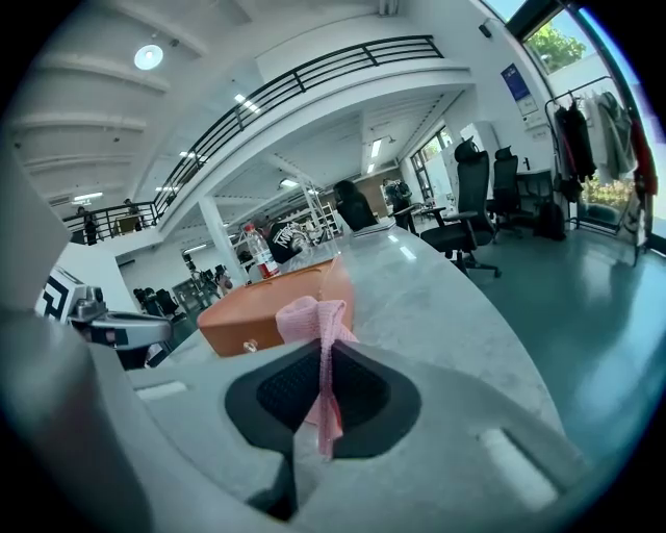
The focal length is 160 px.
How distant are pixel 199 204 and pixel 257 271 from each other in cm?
314.4

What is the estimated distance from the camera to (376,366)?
68 mm

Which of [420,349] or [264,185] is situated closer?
[420,349]

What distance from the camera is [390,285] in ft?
0.86

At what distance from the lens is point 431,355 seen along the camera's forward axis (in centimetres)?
11.8

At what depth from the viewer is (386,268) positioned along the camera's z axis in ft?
1.10

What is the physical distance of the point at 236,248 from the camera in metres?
3.05

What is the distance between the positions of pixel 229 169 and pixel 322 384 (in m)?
3.31

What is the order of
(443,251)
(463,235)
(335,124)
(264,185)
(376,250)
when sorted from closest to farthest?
(376,250) < (463,235) < (443,251) < (335,124) < (264,185)

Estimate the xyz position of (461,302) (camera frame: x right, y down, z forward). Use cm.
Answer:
(16.1, 4.8, 15.7)

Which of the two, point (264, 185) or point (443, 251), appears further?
point (264, 185)

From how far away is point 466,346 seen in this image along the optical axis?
0.11m

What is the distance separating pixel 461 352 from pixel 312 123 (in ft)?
9.32

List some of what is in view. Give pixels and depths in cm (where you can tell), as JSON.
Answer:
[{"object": "cloth", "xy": [312, 319]}, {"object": "box", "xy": [264, 310], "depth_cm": 18.2}]

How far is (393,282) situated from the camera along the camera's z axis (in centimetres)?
26.7

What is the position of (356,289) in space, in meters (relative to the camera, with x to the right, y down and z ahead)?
(0.050, 0.051, 0.294)

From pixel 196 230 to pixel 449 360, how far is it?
5712mm

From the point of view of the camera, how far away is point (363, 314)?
217mm
